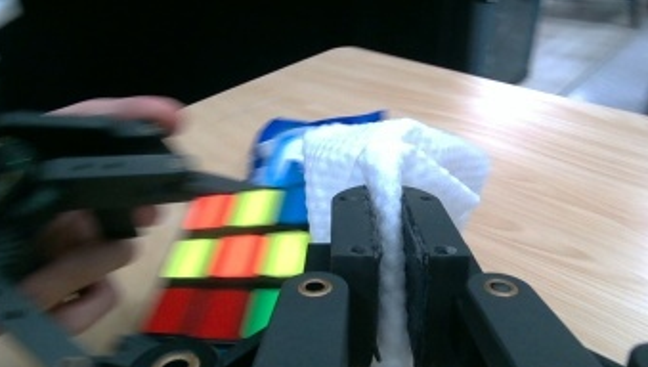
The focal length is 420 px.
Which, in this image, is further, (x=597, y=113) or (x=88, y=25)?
(x=88, y=25)

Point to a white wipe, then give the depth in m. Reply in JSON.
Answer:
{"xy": [394, 172], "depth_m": 0.106}

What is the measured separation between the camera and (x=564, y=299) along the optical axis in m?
0.246

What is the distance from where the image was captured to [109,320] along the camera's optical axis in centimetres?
27.3

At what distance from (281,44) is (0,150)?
1.326 m

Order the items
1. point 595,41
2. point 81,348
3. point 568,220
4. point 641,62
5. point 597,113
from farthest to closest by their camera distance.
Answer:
point 595,41 → point 641,62 → point 597,113 → point 568,220 → point 81,348

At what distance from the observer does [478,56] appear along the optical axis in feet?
4.961

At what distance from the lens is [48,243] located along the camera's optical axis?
0.574 feet

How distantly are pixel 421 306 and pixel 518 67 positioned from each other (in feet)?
6.717

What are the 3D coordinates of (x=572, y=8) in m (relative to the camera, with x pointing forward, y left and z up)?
(3.030, -1.864, 1.312)

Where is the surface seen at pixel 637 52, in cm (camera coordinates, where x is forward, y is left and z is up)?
(221.4, -174.2, 72.9)

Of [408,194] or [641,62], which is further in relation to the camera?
[641,62]

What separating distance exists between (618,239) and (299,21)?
131.8 cm

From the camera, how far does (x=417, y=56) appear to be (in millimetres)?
1460

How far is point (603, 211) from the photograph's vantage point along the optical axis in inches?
12.03

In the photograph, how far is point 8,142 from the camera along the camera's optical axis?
152 mm

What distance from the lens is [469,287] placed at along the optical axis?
2.65 inches

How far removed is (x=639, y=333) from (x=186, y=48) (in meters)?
1.160

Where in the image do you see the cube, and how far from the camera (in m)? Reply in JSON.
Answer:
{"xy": [232, 255], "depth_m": 0.135}
